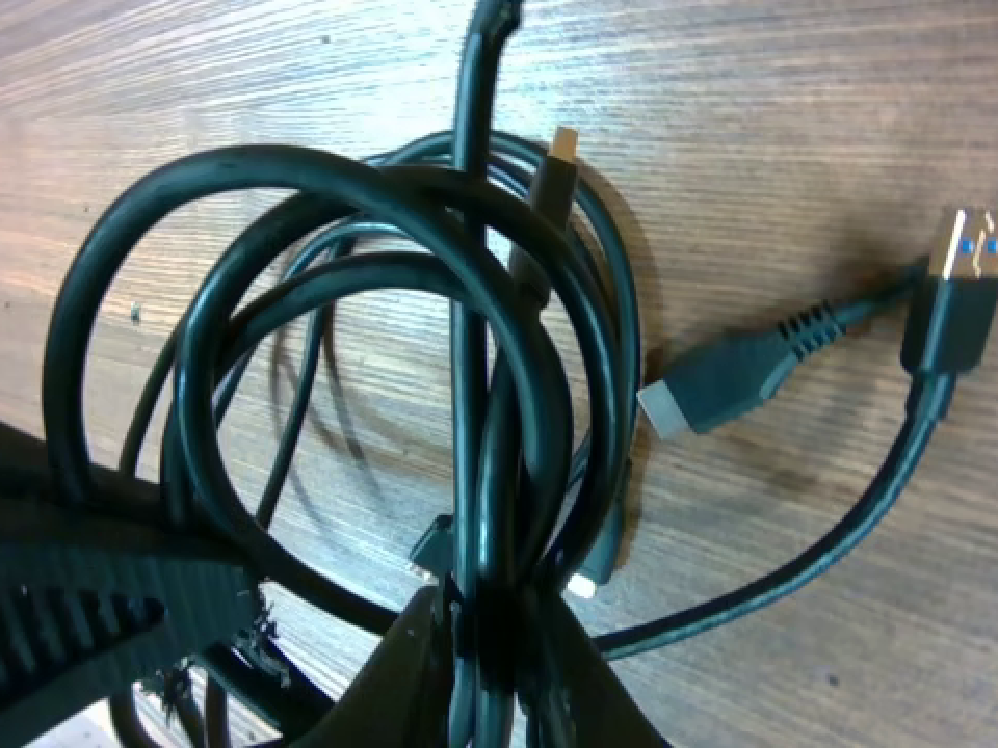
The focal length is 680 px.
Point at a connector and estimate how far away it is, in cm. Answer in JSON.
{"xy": [951, 312], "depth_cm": 12.1}
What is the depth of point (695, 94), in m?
0.168
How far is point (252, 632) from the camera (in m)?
0.123
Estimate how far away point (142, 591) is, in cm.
11.2
